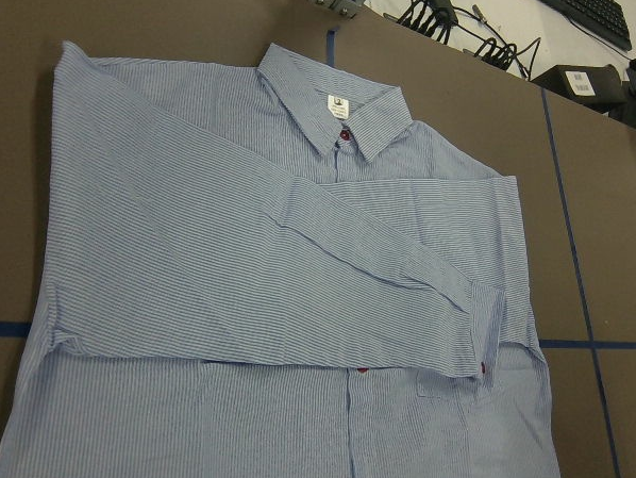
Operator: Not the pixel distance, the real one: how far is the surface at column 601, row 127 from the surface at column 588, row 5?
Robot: 52.0 centimetres.
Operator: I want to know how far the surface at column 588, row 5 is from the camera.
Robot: 117.8 centimetres.
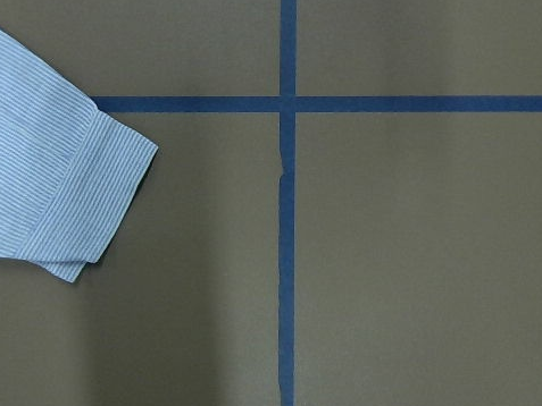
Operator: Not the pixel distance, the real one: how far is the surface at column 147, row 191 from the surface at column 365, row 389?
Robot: 18.9 centimetres.
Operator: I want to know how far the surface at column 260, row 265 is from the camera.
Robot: 33.6 centimetres.
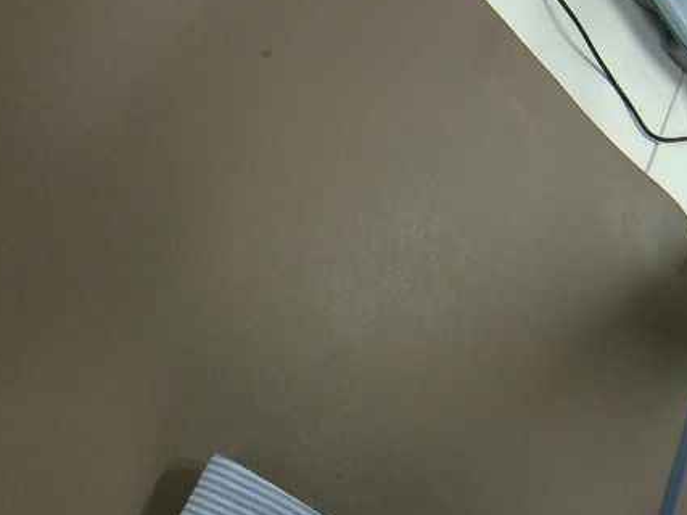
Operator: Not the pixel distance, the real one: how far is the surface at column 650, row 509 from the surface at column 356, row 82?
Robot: 23.9 centimetres.
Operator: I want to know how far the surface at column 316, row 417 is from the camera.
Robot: 26.3 centimetres.
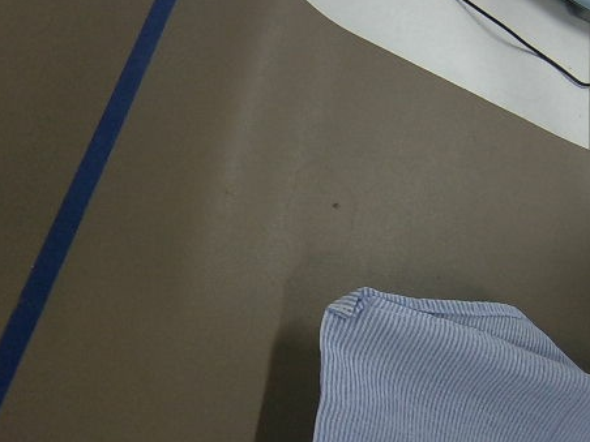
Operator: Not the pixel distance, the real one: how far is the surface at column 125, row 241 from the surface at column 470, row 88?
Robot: 38.2 centimetres.
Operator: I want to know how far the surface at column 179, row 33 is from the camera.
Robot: 32.3 centimetres.
